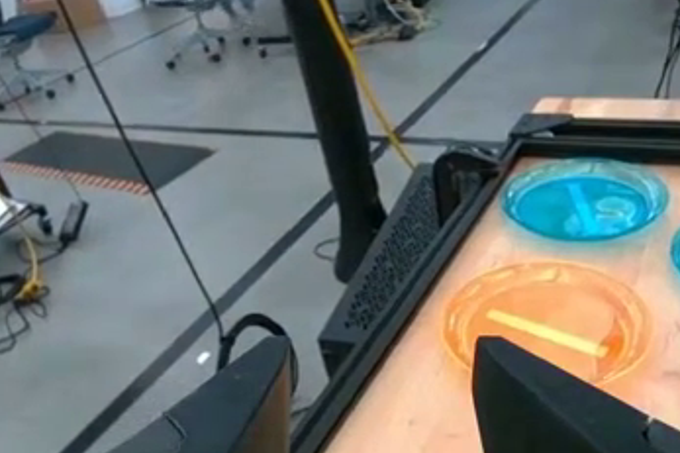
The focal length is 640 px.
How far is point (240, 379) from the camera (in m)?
0.088
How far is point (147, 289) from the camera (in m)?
2.359
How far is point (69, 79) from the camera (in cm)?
510.8
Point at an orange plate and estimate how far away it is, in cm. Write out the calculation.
Pixel: (553, 306)
Edges: (448, 306), (651, 332)
Apparent size = √((651 − 448)² + (332 − 306)²) = 205 px
Physical size ≈ 15.6 cm
Distance = focal length × physical size / apparent size = 640 × 15.6 / 205 = 48.7 cm
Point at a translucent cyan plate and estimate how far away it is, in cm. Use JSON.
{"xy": [581, 199], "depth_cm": 64.4}
